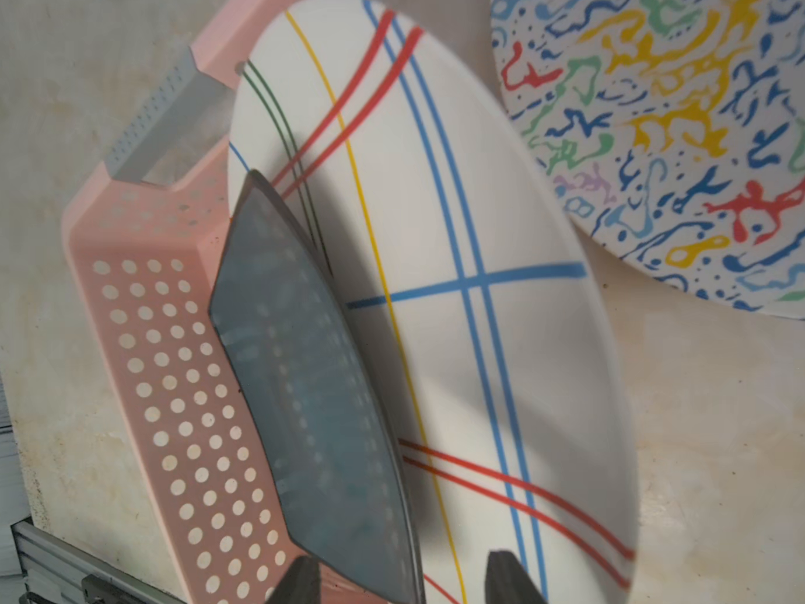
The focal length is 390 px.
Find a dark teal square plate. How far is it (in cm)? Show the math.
Position in the image: (303, 390)
Opposite edges: (240, 205), (382, 597)
Span in the image = sqrt((382 - 240)**2 + (597 - 205)**2) = 417 px
Physical span ~ 15.4 cm
Depth = focal length * physical span / span in the image = 390 * 15.4 / 417 = 14.4 cm
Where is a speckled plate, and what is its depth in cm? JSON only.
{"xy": [749, 148], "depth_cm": 14.2}
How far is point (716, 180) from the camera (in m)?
0.148
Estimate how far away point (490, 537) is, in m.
0.122
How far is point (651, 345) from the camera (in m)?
0.168
